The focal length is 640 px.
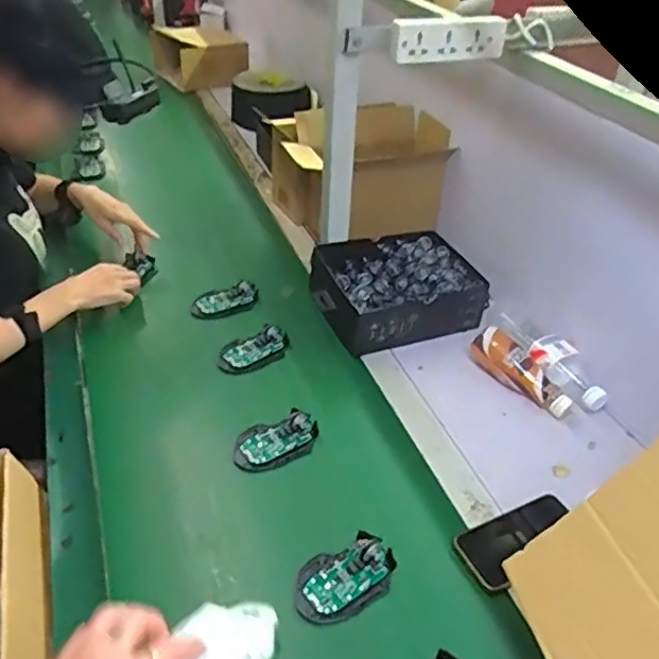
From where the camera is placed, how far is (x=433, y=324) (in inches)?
38.91

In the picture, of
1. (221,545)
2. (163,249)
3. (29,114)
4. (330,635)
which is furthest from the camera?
(163,249)

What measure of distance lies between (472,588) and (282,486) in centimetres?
24.6

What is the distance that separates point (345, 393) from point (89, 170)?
2.899ft

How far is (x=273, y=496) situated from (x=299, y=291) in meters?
0.430

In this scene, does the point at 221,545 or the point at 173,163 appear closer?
the point at 221,545

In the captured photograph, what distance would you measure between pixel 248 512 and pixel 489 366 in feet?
1.345

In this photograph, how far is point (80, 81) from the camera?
92.7 cm

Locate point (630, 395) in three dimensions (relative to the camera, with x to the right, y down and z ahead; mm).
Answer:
(404, 88, 850)

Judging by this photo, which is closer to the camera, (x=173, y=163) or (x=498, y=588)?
(x=498, y=588)

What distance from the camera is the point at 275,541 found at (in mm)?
713

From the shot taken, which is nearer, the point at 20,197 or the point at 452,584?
the point at 452,584

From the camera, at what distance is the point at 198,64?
1.791 metres

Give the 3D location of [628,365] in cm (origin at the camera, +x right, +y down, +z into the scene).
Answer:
(40.2, 4.8, 85.2)

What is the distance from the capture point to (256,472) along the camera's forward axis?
2.602ft

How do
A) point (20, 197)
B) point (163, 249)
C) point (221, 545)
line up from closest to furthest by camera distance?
point (221, 545)
point (20, 197)
point (163, 249)

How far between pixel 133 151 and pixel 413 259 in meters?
0.927

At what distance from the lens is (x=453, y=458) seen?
819mm

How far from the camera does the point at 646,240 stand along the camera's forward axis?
814mm

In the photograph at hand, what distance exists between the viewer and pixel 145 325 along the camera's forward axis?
1.019m

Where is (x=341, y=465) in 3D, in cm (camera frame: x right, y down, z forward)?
(1.5, 17.0, 79.4)

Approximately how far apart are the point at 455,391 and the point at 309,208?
525 millimetres

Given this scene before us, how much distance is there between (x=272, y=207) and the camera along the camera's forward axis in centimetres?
131.8
